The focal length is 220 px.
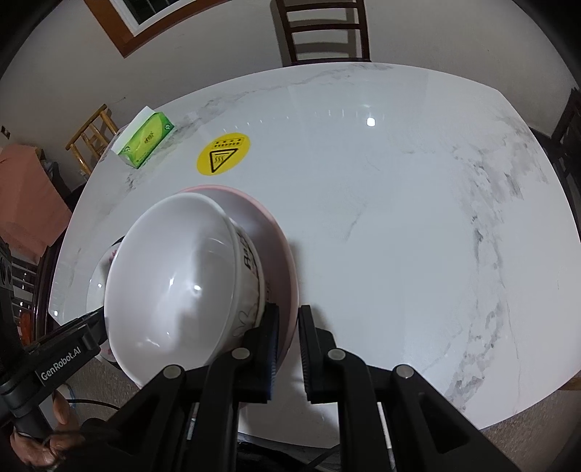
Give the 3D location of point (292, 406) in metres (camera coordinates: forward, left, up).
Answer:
(0.183, -0.006, -0.154)

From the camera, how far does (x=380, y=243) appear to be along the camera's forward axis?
0.729 ft

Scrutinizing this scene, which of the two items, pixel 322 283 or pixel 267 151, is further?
pixel 267 151

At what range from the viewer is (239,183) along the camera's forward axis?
29.6 centimetres

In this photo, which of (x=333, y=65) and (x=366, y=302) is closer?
(x=366, y=302)

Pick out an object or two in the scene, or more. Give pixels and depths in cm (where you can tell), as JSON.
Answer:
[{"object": "white marble table", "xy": [399, 203], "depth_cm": 23.2}, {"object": "wooden chair", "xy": [90, 134]}, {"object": "bowl", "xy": [174, 275], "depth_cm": 15.7}]

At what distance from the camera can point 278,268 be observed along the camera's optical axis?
0.135 m

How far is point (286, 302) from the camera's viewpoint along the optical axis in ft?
0.414

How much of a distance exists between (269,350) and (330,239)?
0.171 metres

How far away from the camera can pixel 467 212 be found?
0.206 m

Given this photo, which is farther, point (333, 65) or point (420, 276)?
point (333, 65)

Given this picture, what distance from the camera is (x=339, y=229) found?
23.8cm

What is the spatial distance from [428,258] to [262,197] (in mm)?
211

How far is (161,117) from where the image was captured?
1.245 ft

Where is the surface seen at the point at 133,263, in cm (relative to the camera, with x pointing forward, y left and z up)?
(13.8, 11.5, -0.9)

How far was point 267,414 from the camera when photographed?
0.185m

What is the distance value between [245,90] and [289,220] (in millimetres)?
383

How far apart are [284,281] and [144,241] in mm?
106
